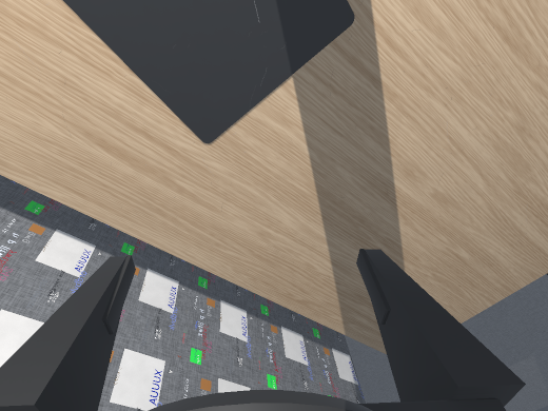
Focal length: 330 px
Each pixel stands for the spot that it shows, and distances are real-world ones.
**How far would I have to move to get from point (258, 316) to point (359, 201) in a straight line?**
16.0 inches.

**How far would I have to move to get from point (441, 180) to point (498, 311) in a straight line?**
91.4 inches.

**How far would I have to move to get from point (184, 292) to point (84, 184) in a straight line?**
12.4 inches.

